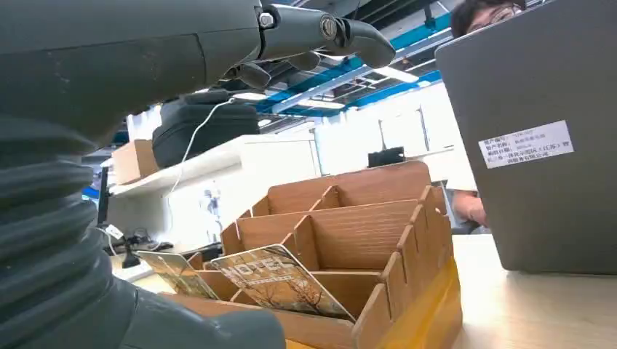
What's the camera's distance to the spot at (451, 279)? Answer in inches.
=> 9.9 in
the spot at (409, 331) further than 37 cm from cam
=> nope
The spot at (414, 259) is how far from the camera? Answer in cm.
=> 19.8 cm
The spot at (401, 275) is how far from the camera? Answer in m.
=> 0.183 m
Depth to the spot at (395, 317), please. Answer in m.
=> 0.172 m
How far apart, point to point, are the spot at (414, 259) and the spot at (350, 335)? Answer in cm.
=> 7.4 cm
